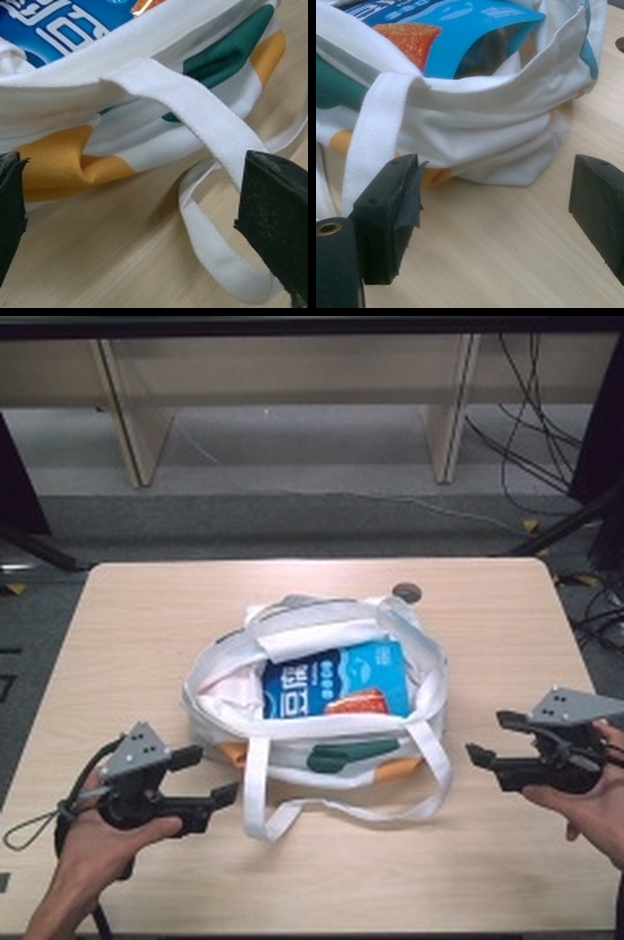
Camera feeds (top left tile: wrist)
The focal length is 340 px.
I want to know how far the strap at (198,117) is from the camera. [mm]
107
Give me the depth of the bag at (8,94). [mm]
120
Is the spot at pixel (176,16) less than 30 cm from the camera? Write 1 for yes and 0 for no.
1
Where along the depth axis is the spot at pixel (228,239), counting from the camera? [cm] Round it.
22
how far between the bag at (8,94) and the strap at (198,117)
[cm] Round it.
7
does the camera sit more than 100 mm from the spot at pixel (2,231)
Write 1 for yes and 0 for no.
0
